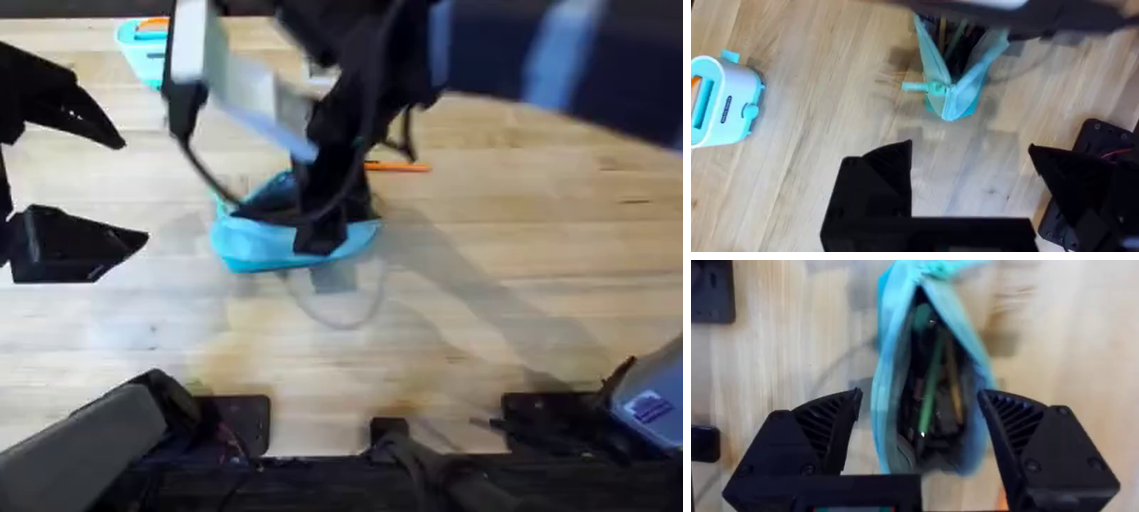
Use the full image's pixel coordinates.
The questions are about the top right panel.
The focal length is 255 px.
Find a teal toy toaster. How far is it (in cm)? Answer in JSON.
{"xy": [719, 98], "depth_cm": 38.0}
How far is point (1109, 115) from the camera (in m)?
0.392
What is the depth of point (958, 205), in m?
0.421
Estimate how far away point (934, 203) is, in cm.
42.4
